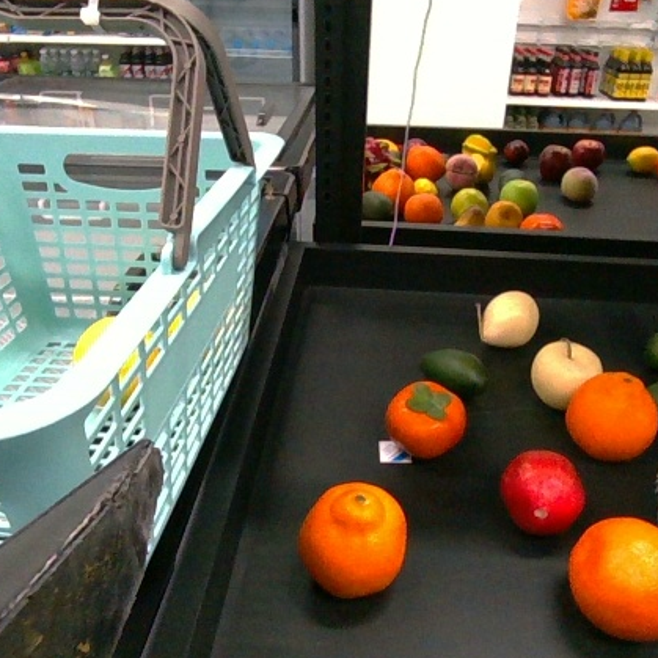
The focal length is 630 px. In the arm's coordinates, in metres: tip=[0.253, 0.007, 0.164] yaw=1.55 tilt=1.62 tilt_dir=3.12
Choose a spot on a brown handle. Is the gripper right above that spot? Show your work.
Brown handle: pixel (181, 164)
Spot straight below the gripper: below the image
Error right in the image ≈ -0.090 m
Error up in the image ≈ 0.221 m
Image right, in the arm's axes = (cos(yaw), sin(yaw)) = (cos(1.55), sin(1.55)) = (0.021, 1.000)
Image up, in the arm's axes = (-sin(yaw), cos(yaw)) = (-1.000, 0.021)
Move = error right * image right + error up * image up = -0.090 * (0.021, 1.000) + 0.221 * (-1.000, 0.021) = (-0.223, -0.085) m
Target = tip + move = (0.253, 0.007) + (-0.223, -0.085) = (0.030, -0.078) m
Length of the move = sqrt((-0.223)^2 + (-0.085)^2) = 0.239 m
Lined up (within 0.02 m)? 0.239 >= 0.02, so no
